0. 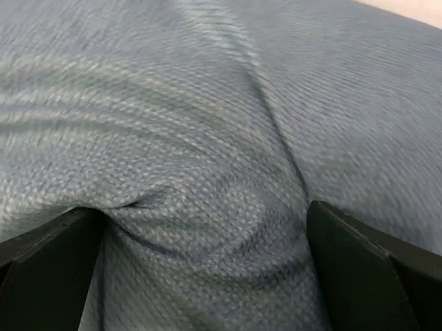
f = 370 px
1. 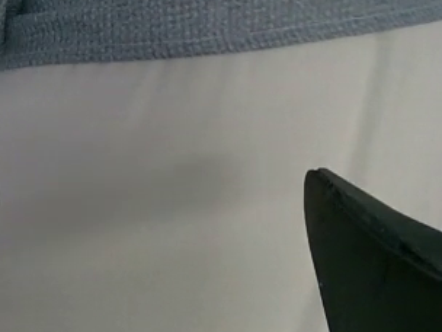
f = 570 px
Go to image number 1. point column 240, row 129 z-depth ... 25.5 centimetres.
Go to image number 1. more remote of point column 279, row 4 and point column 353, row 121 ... Point column 353, row 121.
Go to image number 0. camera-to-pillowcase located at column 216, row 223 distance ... 13.3 centimetres.
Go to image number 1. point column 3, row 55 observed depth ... 25.0 centimetres.
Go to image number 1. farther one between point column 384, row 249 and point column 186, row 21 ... Point column 186, row 21.
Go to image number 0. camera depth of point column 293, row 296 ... 13.1 centimetres.
